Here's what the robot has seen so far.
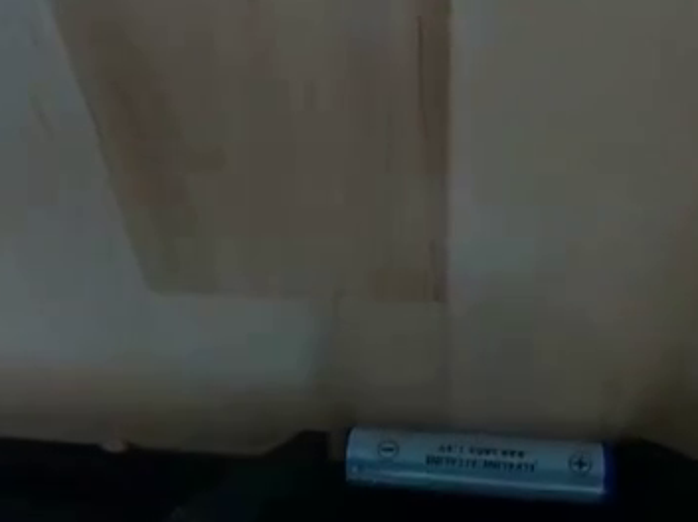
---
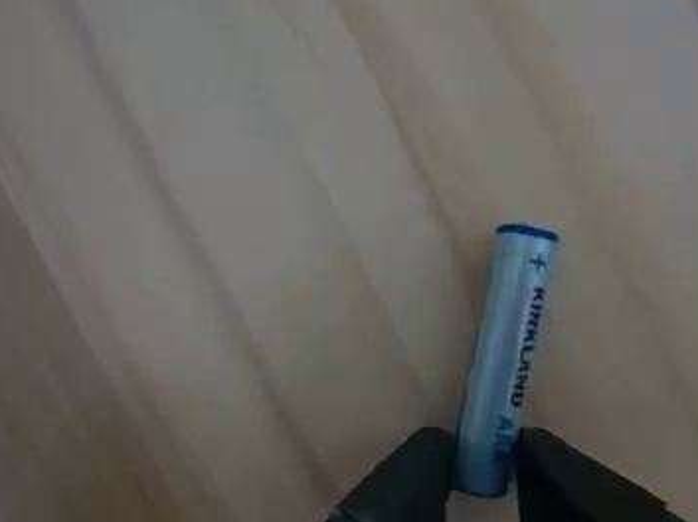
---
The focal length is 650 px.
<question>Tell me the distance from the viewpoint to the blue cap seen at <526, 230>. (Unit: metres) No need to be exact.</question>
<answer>0.10</answer>
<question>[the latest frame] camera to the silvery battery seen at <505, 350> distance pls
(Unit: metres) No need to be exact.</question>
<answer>0.10</answer>
